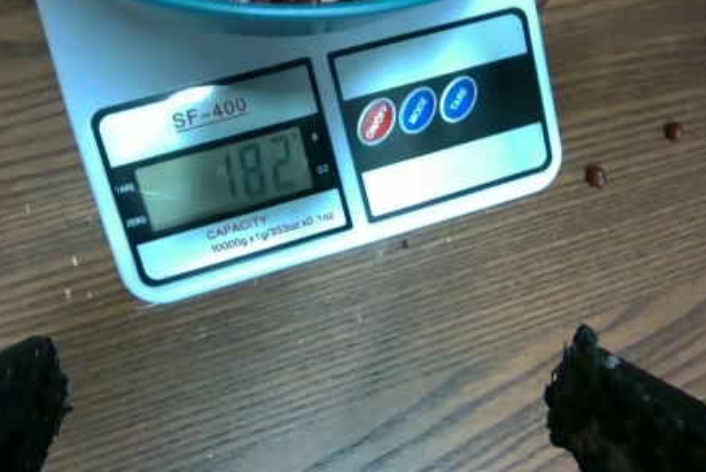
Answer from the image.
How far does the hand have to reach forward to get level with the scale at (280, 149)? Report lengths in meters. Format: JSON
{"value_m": 0.081}

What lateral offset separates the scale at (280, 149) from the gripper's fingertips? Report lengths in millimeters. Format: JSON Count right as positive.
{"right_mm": -12}

